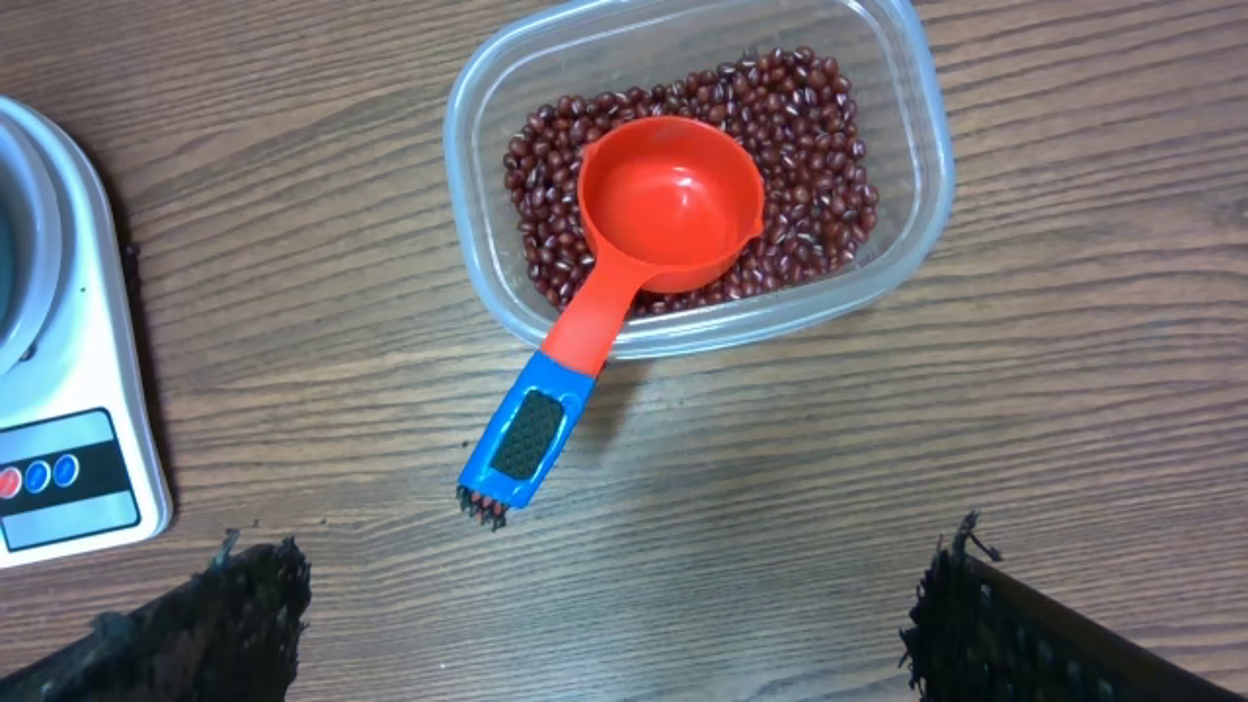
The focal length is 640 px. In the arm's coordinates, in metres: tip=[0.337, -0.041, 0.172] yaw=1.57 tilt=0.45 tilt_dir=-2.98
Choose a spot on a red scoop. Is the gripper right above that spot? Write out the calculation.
Red scoop: pixel (663, 205)
Spot straight below the gripper: (652, 436)
Gap right in the image ≈ 0.005 m
Gap up in the image ≈ 0.092 m
Image right, in the arm's axes = (cos(yaw), sin(yaw)) = (cos(1.57), sin(1.57)) = (0.001, 1.000)
Image up, in the arm's axes = (-sin(yaw), cos(yaw)) = (-1.000, 0.001)
Move = gap right * image right + gap up * image up = 0.005 * (0.001, 1.000) + 0.092 * (-1.000, 0.001) = (-0.092, 0.005) m
New position = tip + move = (0.337, -0.041) + (-0.092, 0.005) = (0.245, -0.036) m
Distance to move = sqrt((-0.092)^2 + 0.005^2) = 0.092 m
Lined up (within 0.02 m)? 0.092 >= 0.02, so no
